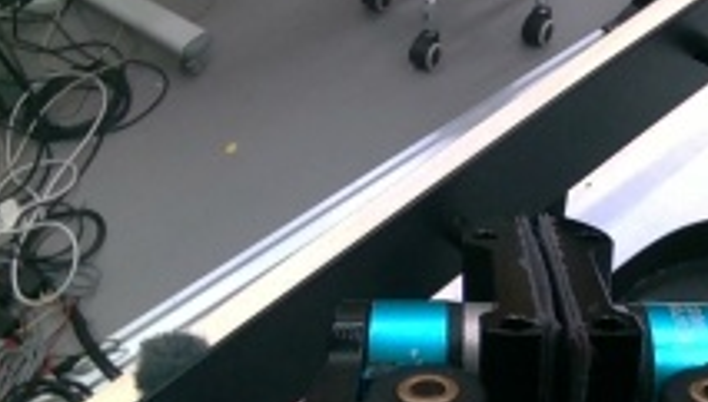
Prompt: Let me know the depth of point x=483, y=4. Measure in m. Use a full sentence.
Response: Seen from the camera, point x=483, y=4 lies at a depth of 1.47 metres.

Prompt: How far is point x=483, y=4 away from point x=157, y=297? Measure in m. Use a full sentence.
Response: As the crow flies, point x=483, y=4 to point x=157, y=297 is 0.84 metres.

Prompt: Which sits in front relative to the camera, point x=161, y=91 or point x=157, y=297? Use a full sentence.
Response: Weighing point x=161, y=91 against point x=157, y=297 for camera distance, the nearer is point x=157, y=297.

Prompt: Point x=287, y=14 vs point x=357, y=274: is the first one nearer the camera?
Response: no

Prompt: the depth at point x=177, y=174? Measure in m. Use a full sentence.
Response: The depth of point x=177, y=174 is 1.34 metres.

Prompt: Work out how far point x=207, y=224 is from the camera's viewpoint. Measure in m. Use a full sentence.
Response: Point x=207, y=224 lies at roughly 1.26 metres from the camera.

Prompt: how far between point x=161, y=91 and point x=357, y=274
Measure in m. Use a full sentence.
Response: A string stretched from point x=161, y=91 to point x=357, y=274 would measure 1.43 metres.

